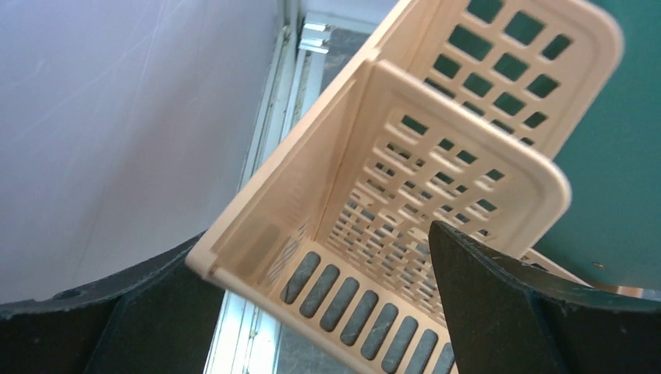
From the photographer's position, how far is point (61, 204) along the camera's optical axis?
0.12 metres

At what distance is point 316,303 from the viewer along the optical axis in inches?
13.17

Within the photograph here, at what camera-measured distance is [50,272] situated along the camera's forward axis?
12.5 cm

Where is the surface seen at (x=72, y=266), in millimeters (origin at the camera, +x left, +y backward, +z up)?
(108, -136, -32)

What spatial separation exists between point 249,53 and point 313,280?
0.799 ft

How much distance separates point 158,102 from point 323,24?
36.8cm

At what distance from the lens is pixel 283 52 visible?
47.5cm

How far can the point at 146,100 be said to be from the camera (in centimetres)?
17.0

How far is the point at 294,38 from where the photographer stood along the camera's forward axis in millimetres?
484

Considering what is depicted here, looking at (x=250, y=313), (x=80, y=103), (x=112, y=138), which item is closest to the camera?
(x=80, y=103)

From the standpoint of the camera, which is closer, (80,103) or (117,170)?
(80,103)

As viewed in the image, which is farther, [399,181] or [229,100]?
[229,100]

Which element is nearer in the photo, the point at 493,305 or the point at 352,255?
the point at 493,305

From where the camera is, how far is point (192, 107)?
229 millimetres

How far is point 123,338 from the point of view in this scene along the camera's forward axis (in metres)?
0.07

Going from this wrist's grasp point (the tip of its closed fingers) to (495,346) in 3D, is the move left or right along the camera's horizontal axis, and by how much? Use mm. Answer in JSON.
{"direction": "right", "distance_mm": 45}

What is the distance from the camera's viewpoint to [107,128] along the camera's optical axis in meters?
0.14

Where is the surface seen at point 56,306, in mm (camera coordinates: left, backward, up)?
(52, -61, -22)

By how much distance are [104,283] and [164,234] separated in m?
0.15

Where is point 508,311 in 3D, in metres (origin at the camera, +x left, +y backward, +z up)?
(-0.042, -0.082, -0.030)

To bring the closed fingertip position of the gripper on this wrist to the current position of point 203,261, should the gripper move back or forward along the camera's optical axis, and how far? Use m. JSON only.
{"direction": "back", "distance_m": 0.051}

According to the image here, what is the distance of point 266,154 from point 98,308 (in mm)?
352

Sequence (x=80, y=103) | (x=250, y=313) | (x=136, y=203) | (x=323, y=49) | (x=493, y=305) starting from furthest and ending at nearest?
(x=323, y=49)
(x=250, y=313)
(x=136, y=203)
(x=80, y=103)
(x=493, y=305)

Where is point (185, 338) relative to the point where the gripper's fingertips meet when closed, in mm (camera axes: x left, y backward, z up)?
(43, 49, -27)

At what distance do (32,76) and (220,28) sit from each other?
17.7cm

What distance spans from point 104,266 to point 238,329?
0.20m

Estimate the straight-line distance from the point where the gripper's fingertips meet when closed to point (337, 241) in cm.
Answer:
17.3
